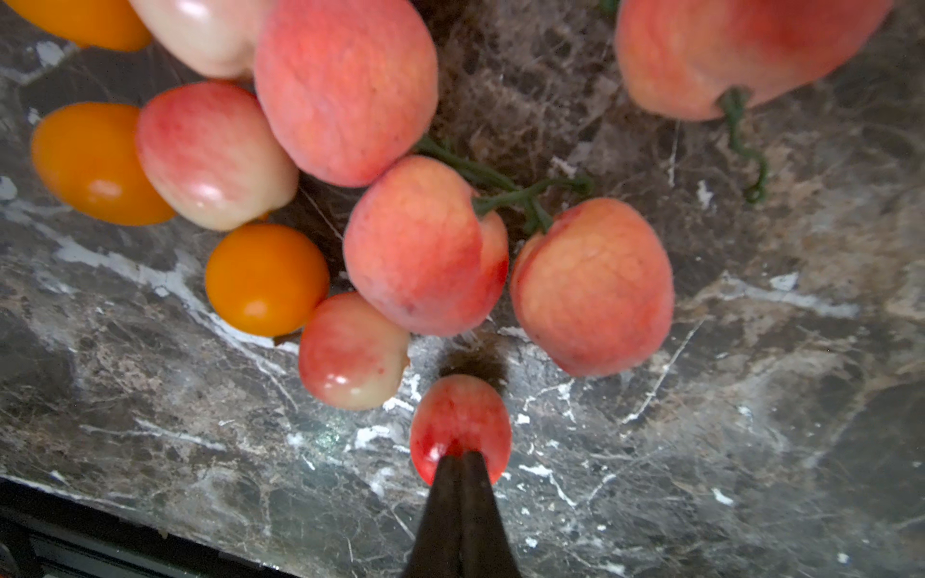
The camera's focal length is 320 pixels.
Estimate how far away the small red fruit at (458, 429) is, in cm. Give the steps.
True span: about 3.3 cm
Opposite edges: (410, 430), (511, 428)
Apparent span = sqrt((511 - 410)^2 + (430 - 428)^2) = 101 px
Distance = focal length * true span / apparent span = 320 * 3.3 / 101 = 10.5 cm
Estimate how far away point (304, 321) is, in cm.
10.2
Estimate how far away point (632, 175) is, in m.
0.09
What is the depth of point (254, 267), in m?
0.09
